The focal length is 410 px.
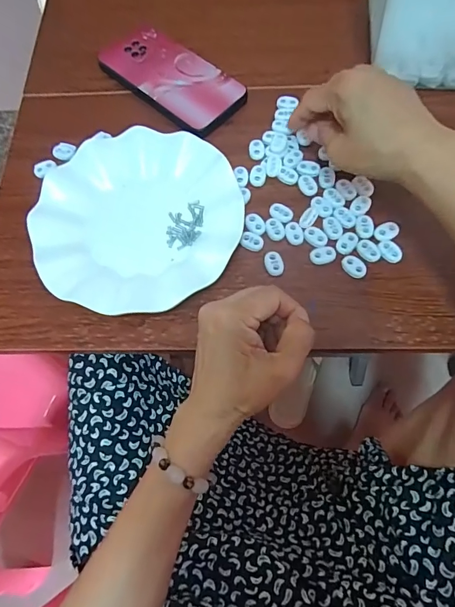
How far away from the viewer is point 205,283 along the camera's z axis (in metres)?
0.339

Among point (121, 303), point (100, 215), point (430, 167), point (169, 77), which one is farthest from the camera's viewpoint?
point (169, 77)

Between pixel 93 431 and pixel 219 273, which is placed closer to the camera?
pixel 219 273

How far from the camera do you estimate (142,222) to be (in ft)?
1.265

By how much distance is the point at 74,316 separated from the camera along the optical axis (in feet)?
1.163

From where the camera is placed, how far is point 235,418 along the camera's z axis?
0.957ft

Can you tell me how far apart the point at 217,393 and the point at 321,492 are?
271mm

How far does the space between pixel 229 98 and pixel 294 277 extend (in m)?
0.208

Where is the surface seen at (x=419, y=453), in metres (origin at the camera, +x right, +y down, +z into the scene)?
(0.222, 0.173, 0.470)

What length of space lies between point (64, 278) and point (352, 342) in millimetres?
252

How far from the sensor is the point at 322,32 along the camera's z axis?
464 millimetres

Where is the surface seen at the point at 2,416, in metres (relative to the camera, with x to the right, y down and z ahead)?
(-0.314, 0.158, 0.569)

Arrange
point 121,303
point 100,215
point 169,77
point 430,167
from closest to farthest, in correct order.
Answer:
point 430,167 < point 121,303 < point 100,215 < point 169,77

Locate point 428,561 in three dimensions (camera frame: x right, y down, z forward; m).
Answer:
(0.182, 0.233, 0.368)

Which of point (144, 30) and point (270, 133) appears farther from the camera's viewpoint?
point (144, 30)

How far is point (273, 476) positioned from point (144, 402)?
0.641ft

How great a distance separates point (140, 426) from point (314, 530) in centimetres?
22.6

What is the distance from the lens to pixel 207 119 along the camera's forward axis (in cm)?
41.2

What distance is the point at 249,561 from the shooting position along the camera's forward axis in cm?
39.6

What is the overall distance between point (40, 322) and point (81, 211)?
112 millimetres

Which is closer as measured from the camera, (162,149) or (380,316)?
(380,316)

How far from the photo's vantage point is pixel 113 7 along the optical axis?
48.5 cm

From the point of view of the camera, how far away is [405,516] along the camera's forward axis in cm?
40.1
